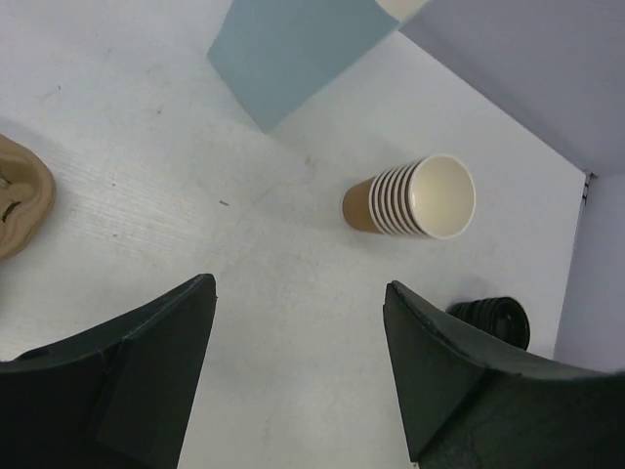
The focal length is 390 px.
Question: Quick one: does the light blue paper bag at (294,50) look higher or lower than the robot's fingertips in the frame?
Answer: higher

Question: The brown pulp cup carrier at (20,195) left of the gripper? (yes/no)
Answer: yes

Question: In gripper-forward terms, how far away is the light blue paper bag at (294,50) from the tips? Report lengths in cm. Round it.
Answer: 25 centimetres

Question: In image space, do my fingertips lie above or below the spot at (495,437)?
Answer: above

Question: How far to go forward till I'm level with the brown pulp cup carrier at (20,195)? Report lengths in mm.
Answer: 164 millimetres

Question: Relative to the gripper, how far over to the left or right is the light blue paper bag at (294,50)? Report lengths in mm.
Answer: left 13 millimetres

